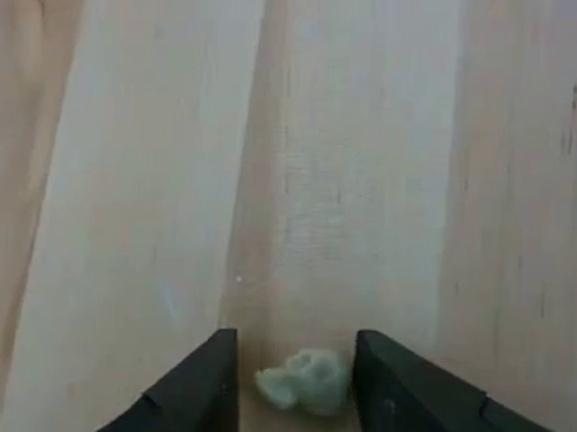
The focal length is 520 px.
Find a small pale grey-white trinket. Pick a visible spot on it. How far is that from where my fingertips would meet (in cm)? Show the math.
Where the fingertips would meet: pixel (299, 354), depth: about 11.0 cm
Small pale grey-white trinket: pixel (307, 381), depth: about 10.4 cm
Ahead = object depth - fingertip depth = 10.4 - 11.0 = -0.6 cm
Right of the fingertips: about 0.1 cm
Down from the fingertips: about 0.4 cm
Distance = sqrt(ahead^2 + right^2 + down^2) = sqrt((-0.6)^2 + 0.1^2 + 0.4^2) = 0.7 cm
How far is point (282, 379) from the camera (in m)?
0.104
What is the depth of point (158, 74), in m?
0.118
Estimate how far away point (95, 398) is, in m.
0.108
